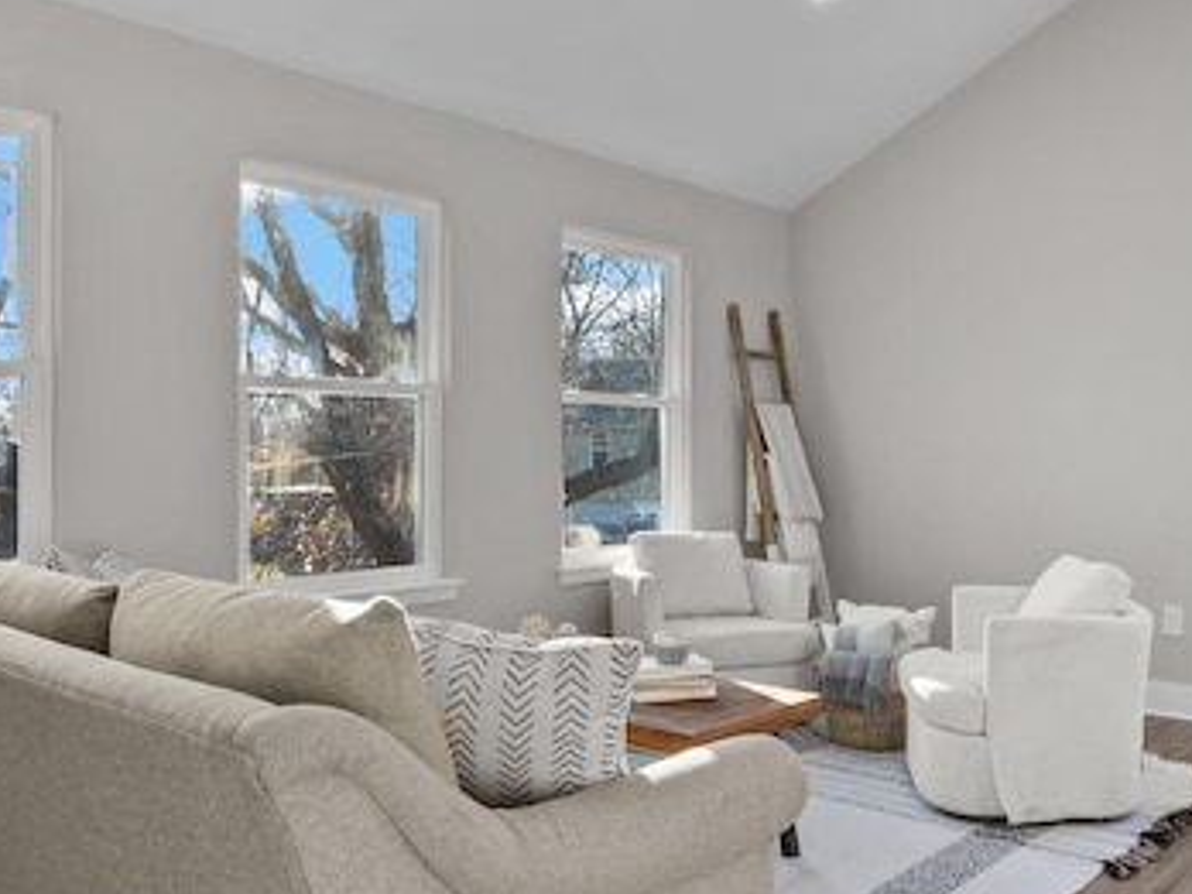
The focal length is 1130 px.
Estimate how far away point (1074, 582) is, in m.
3.715
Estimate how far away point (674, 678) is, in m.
3.367
